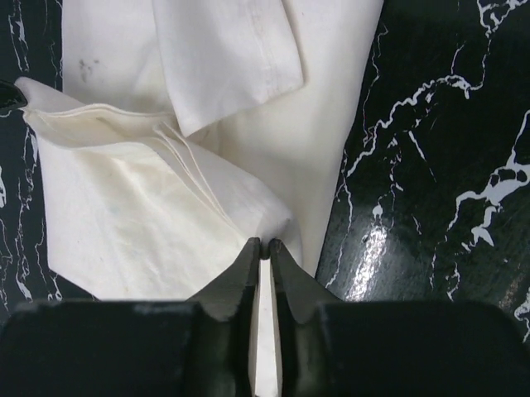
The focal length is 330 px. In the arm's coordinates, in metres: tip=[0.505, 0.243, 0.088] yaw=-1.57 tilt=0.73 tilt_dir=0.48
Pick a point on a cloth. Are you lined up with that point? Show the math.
Cloth: at (179, 142)
Going straight down, the gripper lands at: (306, 208)
Error right in the image ≈ -0.078 m
Error up in the image ≈ 0.043 m
Image right, in the arm's axes = (cos(yaw), sin(yaw)) = (cos(-1.57), sin(-1.57)) = (0.001, -1.000)
Image up, in the arm's axes = (-sin(yaw), cos(yaw)) = (1.000, 0.001)
Move = error right × image right + error up × image up = -0.078 × (0.001, -1.000) + 0.043 × (1.000, 0.001) = (0.043, 0.078) m
New position = tip + move = (0.505, 0.243) + (0.043, 0.078) = (0.548, 0.321) m
Length of the move = √(0.043² + 0.078²) = 0.089 m
Lined up (within 0.02 m)? 0.089 ≥ 0.02, so no
